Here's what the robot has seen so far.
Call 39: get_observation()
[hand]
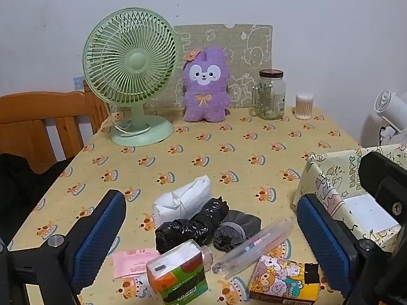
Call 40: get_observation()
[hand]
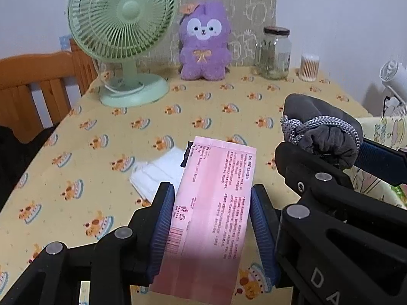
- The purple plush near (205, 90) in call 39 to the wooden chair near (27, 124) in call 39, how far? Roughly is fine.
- The purple plush near (205, 90) in call 39 and the wooden chair near (27, 124) in call 39 sit about 73 centimetres from each other.
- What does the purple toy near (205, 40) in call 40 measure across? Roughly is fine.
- To grasp the purple toy near (205, 40) in call 40, the gripper must open about 12 centimetres.
